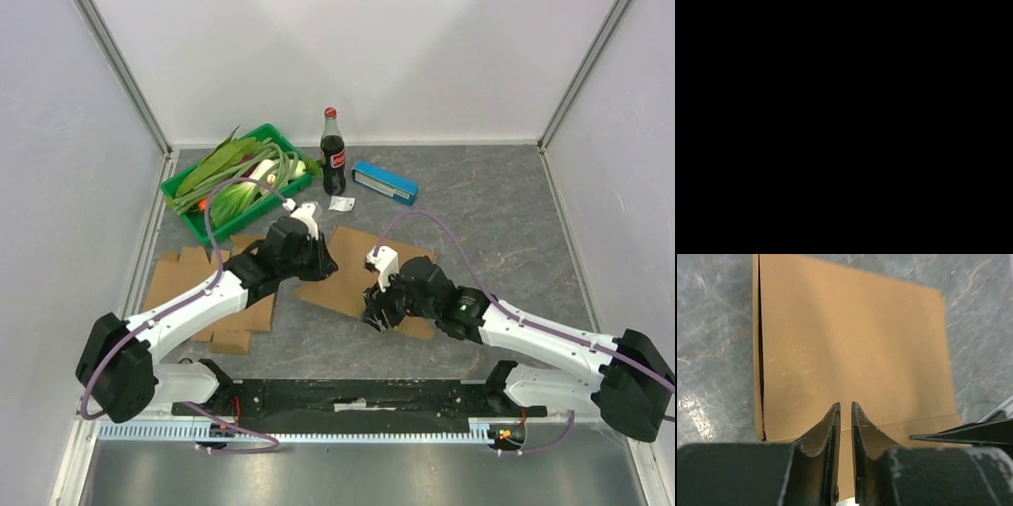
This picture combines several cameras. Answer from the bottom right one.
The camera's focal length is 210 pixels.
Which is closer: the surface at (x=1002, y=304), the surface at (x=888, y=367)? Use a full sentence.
Checking the surface at (x=1002, y=304) against the surface at (x=888, y=367), the one with less depth is the surface at (x=888, y=367).
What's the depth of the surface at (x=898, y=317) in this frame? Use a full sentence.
The surface at (x=898, y=317) sits 29.4 centimetres from the camera.
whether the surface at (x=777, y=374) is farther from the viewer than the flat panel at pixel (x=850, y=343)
no
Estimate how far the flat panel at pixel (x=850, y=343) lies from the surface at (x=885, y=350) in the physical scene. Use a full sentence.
The straight-line distance between the surface at (x=885, y=350) and the flat panel at pixel (x=850, y=343) is 5.3 centimetres.
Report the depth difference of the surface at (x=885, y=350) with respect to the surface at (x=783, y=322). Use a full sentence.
The camera's distance to the surface at (x=885, y=350) is greater than its distance to the surface at (x=783, y=322) by 6.0 centimetres.
